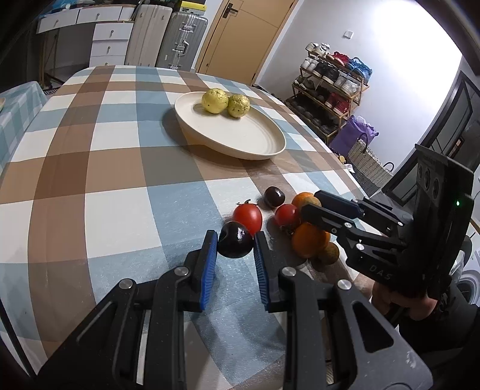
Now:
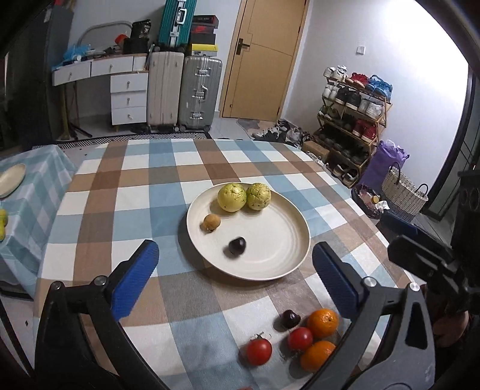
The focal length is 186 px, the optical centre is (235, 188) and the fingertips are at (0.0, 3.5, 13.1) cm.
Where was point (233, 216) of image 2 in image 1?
[215, 116]
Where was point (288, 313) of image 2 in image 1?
[272, 189]
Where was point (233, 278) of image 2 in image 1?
[215, 152]
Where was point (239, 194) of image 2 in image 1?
[223, 96]
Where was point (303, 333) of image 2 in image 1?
[291, 209]
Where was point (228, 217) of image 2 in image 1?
[209, 116]
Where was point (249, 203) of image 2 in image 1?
[230, 108]
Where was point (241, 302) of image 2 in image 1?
[222, 176]
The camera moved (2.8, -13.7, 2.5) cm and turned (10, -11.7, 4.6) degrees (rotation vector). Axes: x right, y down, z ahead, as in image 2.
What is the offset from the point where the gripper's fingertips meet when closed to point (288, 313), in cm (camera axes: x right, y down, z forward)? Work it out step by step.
Match in image 1: (272, 189)
Lens distortion: too large to triangulate
Depth ~ 20.4 cm
Right of the camera ~ 7.3 cm
Down from the camera ~ 17.1 cm
Offset = (right, down, depth) - fingertips = (7.3, 17.1, 20.4) - (0.0, 3.5, 13.1) = (7.3, 13.6, 7.3) cm
Would closing now pinch that exact spot? no
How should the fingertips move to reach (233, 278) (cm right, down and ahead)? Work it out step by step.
Match in image 1: (215, 152)
Lens distortion: too large to triangulate
Depth ~ 26.1 cm
Right of the camera ~ -0.3 cm
Down from the camera ~ 13.8 cm
Offset = (right, down, depth) - fingertips = (-0.3, 13.8, 26.1) - (0.0, 3.5, 13.1) = (-0.3, 10.3, 13.0) cm
Would closing now pinch that exact spot? no
